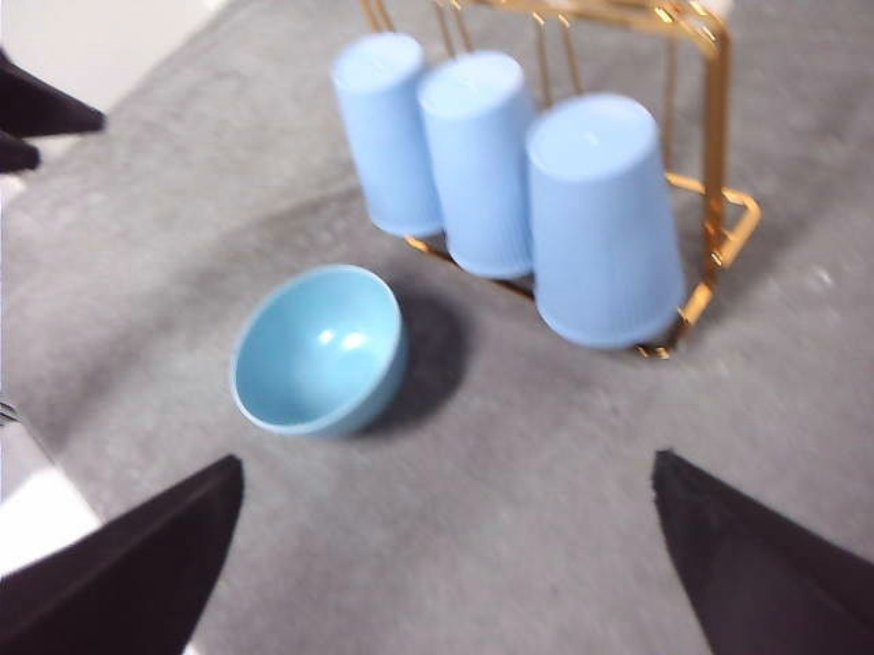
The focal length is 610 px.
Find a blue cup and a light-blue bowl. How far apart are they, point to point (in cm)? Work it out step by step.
Blue cup: pixel (608, 266), depth ≈ 29.3 cm
Light-blue bowl: pixel (320, 355), depth ≈ 43.8 cm
Offset across the image ≈ 17.4 cm
Depth offset = 43.8 − 29.3 = 14.5 cm
Total distance = √(offset across the image² + depth offset²) = √(17.4² + 14.5²) = 22.6 cm
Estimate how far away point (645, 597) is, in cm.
30.2
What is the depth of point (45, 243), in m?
0.682
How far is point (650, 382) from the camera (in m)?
0.359
